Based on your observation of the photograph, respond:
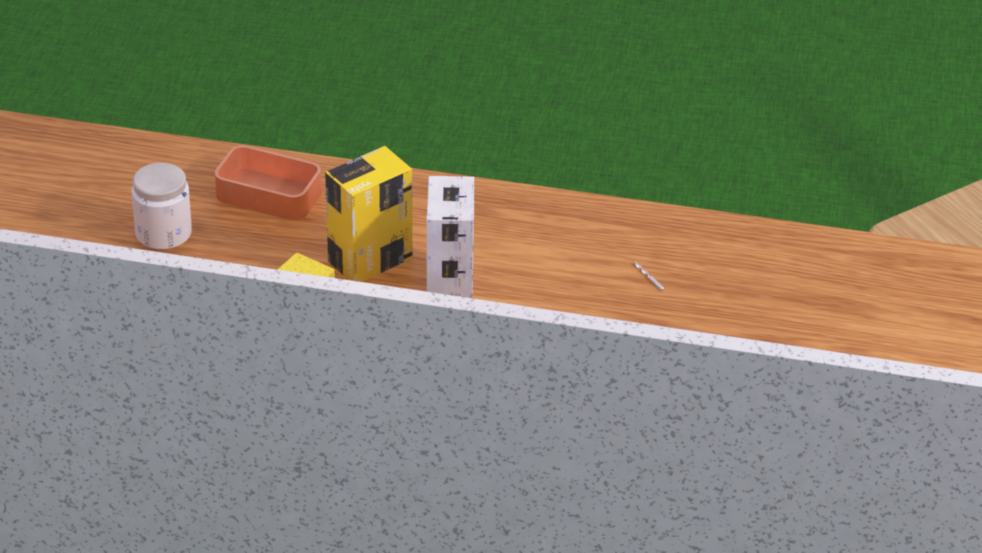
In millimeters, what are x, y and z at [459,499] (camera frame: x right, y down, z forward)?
(-35, 247, 2972)

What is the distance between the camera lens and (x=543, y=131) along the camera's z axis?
5.40 m

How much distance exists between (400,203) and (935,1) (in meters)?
2.48

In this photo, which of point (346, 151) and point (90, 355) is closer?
point (90, 355)

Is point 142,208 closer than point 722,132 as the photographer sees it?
Yes

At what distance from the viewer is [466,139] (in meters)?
5.38

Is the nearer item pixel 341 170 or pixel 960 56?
pixel 341 170

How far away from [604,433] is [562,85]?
8.904 feet

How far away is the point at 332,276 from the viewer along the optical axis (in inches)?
141.59

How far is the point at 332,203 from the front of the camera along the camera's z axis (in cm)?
358.5

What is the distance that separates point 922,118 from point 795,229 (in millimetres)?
1792

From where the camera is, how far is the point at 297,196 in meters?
3.71

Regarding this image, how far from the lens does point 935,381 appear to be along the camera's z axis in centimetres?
272.1

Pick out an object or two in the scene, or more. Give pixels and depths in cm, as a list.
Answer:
- jar (161, 205): 362.8 cm
- box (369, 215): 357.1 cm

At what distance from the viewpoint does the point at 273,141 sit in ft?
17.59

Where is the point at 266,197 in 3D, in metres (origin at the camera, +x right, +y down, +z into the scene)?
(-0.312, -0.110, 3.726)

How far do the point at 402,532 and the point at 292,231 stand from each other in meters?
0.80

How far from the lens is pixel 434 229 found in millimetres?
3506
